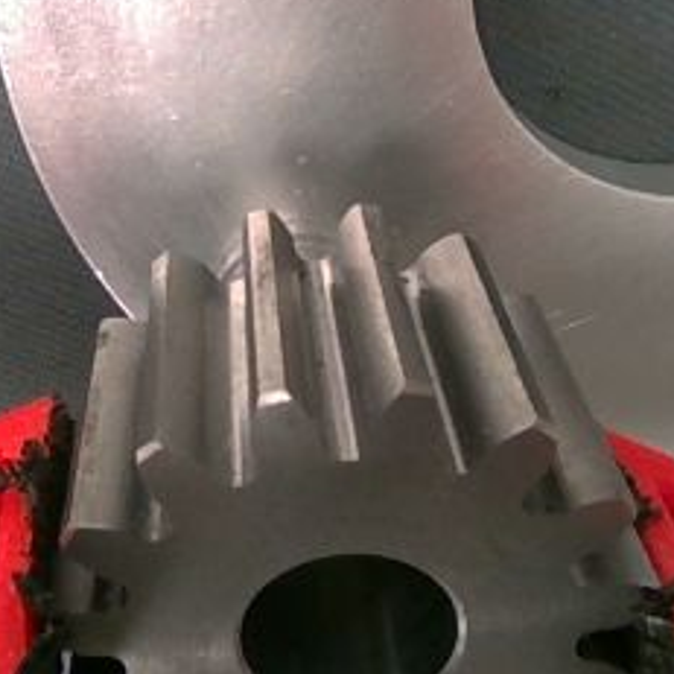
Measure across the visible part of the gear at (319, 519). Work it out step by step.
Actual span: about 3.6 cm
Edges: (68, 519), (631, 519)
Span in pixels = 631 - 68 = 563 px
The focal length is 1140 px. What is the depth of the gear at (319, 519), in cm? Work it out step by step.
Depth = focal length * actual span / span in pixels = 1140 * 3.6 / 563 = 7.3 cm
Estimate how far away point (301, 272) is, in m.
0.09
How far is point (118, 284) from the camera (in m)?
0.11
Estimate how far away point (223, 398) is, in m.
0.08
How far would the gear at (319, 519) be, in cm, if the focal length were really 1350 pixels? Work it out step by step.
Depth = focal length * actual span / span in pixels = 1350 * 3.6 / 563 = 8.6 cm
